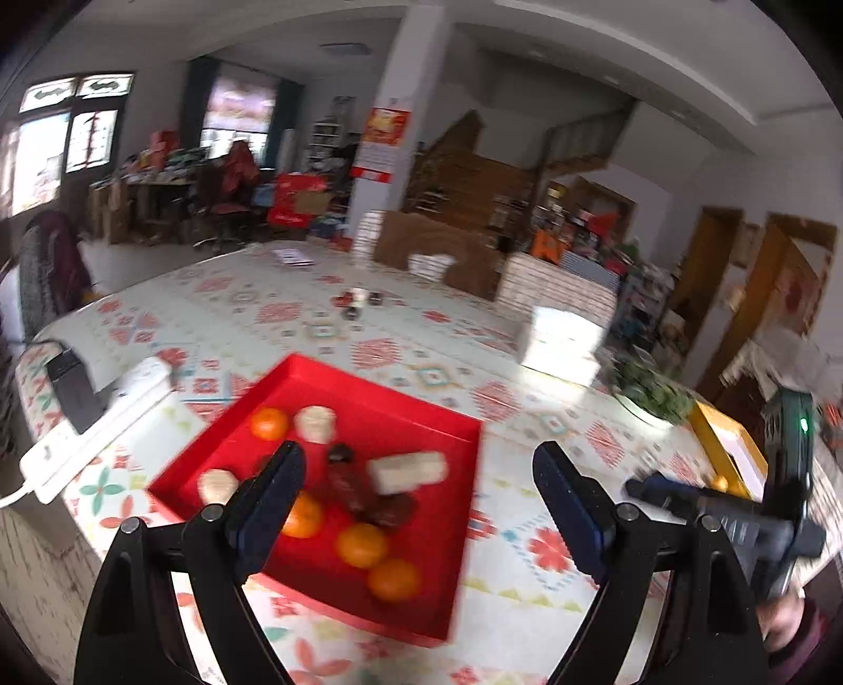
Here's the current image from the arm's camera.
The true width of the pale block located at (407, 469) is 3.4 cm.
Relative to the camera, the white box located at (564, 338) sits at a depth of 54.7 cm.
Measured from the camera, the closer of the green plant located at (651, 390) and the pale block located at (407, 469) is the pale block.
